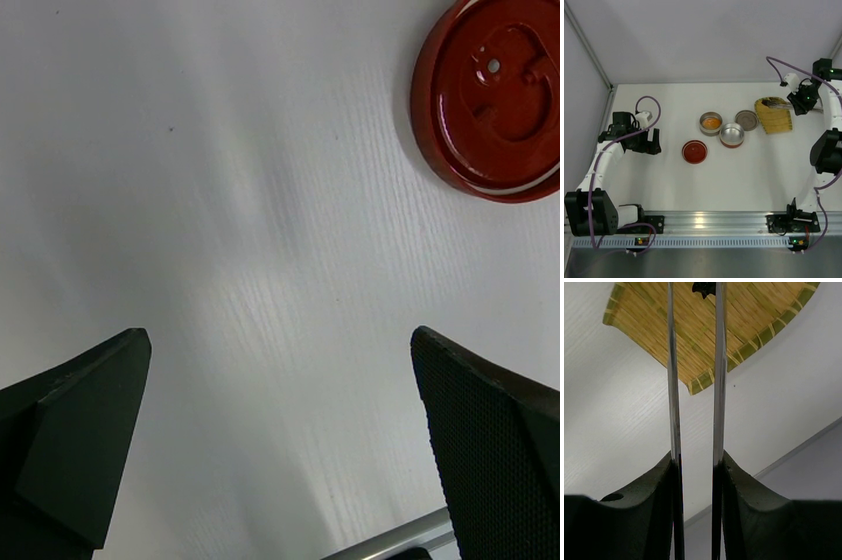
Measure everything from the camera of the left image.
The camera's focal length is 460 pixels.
The Euclidean distance from the gripper fingertips to the red lid seen at <518, 94> is 20.8 cm.
